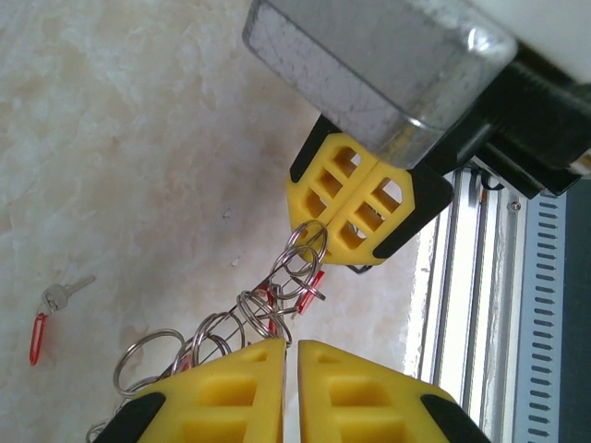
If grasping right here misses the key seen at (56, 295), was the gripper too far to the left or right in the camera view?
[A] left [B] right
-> [B] right
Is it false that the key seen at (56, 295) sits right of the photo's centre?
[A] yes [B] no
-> [A] yes
